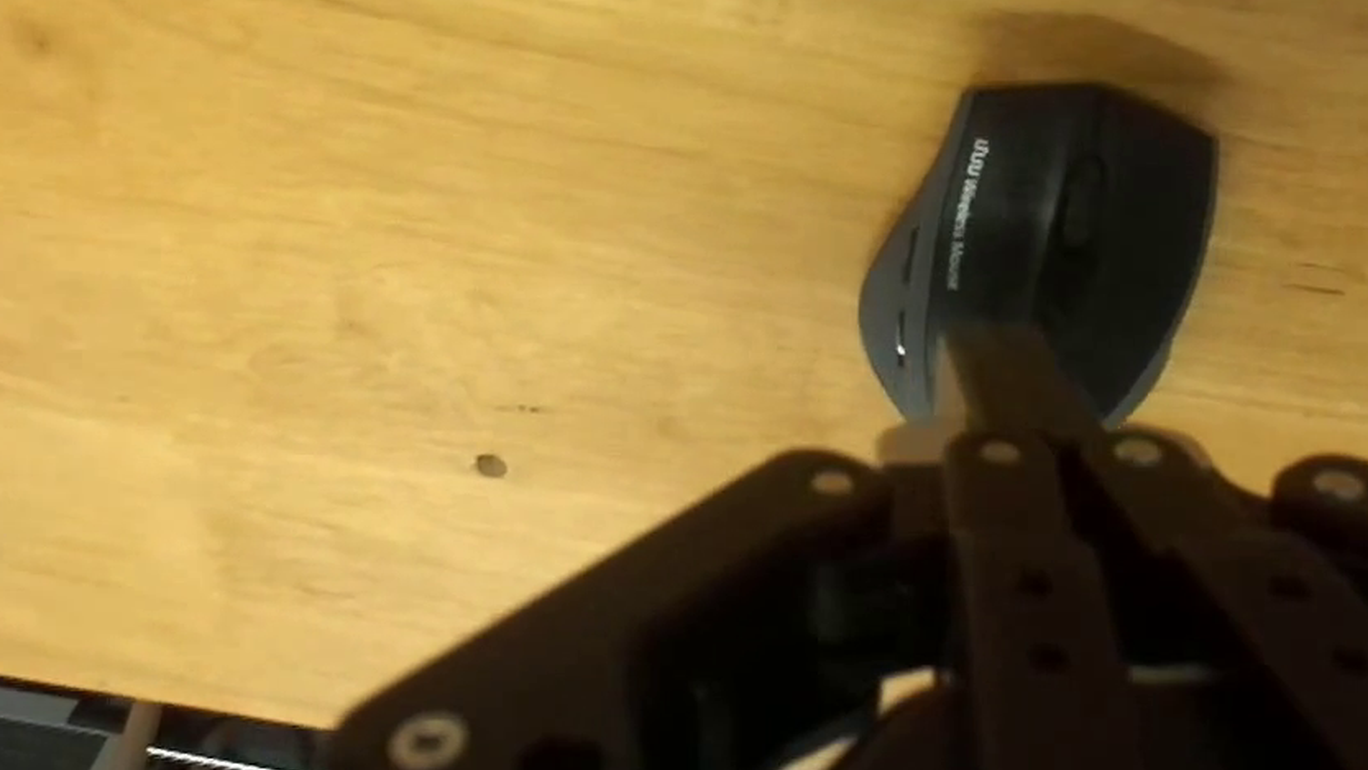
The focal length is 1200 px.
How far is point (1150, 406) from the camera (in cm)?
29.4
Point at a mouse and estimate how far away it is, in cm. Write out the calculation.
Location: (1145, 225)
Edges: (903, 210), (1182, 319)
Size in the image = sqrt((1182 - 903)^2 + (319 - 210)^2) = 300 px
True size: about 5.8 cm
Distance from the camera = focal length * true size / size in the image = 1200 * 5.8 / 300 = 23.2 cm
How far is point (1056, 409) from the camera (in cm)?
14.1
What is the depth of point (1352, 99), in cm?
24.0
